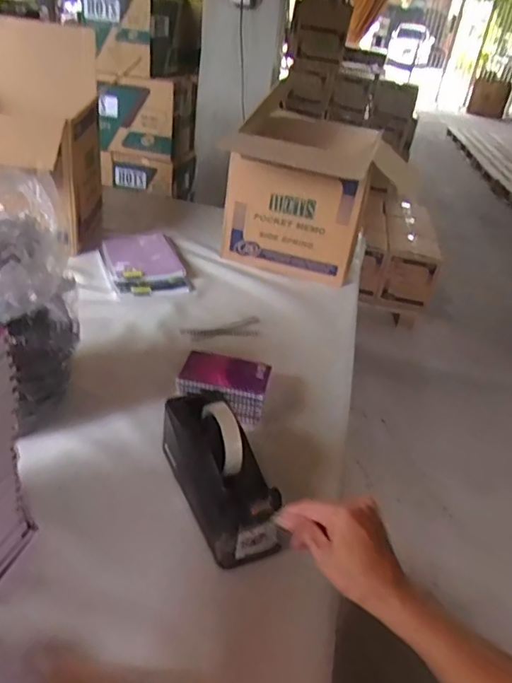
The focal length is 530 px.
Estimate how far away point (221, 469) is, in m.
0.583
